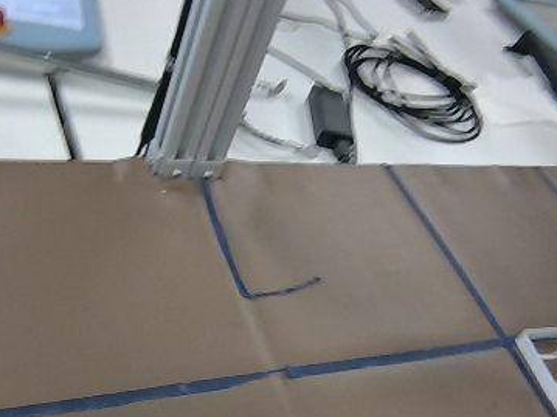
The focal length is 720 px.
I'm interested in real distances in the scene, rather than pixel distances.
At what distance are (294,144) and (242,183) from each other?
21.8cm

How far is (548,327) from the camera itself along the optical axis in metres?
0.69

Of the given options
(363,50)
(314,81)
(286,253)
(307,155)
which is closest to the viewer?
(286,253)

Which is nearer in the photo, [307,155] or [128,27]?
[307,155]

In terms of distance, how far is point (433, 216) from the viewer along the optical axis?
76.6 centimetres

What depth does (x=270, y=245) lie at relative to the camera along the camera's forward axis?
2.110 feet

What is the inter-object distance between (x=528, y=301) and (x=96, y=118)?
495 millimetres

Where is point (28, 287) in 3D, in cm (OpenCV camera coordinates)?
(-18.3, 5.8, 52.0)

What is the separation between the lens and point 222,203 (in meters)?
0.66

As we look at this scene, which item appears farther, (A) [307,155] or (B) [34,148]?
(A) [307,155]

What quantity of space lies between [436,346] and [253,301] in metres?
0.17

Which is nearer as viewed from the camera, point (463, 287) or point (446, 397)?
point (446, 397)

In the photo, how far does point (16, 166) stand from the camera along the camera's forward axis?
1.971ft

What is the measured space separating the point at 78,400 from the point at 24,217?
16.8 cm

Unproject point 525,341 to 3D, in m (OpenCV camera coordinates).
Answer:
(0.228, 0.124, 0.667)

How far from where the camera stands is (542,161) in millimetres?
1101

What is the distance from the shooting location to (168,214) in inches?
24.62

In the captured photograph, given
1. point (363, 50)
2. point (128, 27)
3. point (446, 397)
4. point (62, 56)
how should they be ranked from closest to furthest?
1. point (446, 397)
2. point (62, 56)
3. point (128, 27)
4. point (363, 50)

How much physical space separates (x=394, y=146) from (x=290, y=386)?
0.52 metres

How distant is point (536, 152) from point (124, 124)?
0.64 metres

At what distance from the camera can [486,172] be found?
86.8cm

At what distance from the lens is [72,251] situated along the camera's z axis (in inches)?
21.96

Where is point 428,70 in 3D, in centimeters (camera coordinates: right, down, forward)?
(23.8, -21.8, 116.3)
